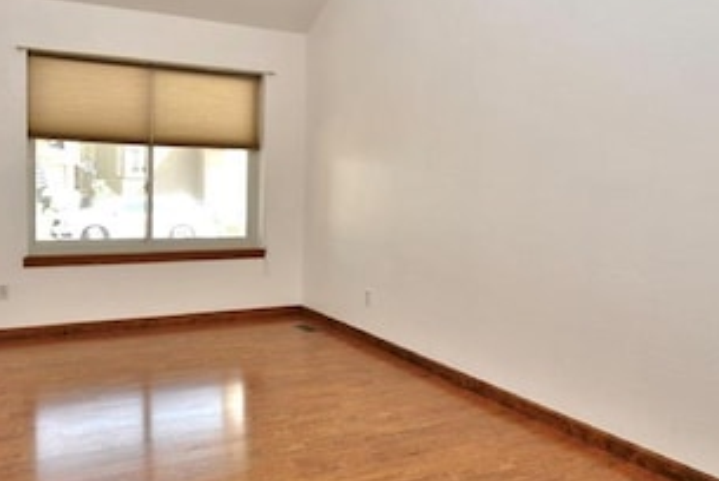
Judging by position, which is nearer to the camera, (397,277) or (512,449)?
(512,449)

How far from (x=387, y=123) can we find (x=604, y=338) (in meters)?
2.37

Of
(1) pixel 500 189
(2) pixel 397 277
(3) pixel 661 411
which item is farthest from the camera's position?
(2) pixel 397 277

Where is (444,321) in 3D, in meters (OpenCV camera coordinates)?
(0.56, 0.53, 4.49)

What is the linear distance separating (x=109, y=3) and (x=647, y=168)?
4224mm

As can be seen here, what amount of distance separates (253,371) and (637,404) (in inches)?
95.0

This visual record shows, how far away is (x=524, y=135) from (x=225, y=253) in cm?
315

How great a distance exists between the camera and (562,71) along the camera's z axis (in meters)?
3.52

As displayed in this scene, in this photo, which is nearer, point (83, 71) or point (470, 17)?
point (470, 17)

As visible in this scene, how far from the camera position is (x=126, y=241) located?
5767 mm

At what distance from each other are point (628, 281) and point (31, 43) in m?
4.53

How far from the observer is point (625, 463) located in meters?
3.20

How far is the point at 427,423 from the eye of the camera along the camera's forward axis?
3.66 m

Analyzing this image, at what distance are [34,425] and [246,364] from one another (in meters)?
1.48

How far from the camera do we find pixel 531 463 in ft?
10.4

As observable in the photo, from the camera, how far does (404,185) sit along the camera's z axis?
4.85 meters

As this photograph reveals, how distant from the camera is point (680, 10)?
116 inches

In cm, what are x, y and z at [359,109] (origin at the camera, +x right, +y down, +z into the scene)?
(0, -105, 541)

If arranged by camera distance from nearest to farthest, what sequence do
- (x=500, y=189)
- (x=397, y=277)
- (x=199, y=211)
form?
(x=500, y=189) < (x=397, y=277) < (x=199, y=211)

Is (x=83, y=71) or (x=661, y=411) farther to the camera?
(x=83, y=71)

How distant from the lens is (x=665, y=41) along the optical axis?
300cm

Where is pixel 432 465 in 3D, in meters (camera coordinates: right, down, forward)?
(0.33, 1.01, 3.11)

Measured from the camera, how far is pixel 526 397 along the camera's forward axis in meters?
3.82
